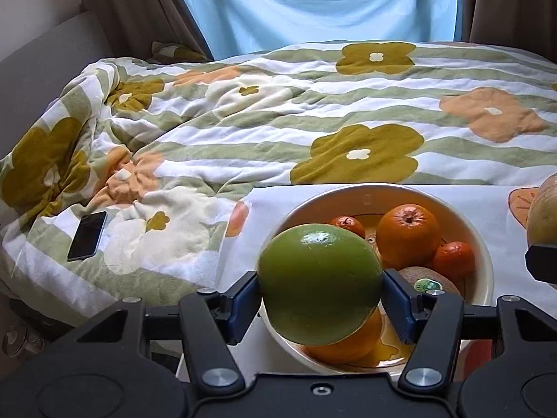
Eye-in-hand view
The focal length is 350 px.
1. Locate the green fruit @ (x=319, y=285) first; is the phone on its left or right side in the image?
left
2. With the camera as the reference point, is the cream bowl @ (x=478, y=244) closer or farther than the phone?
closer
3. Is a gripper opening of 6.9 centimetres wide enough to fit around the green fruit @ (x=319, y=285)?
Yes.
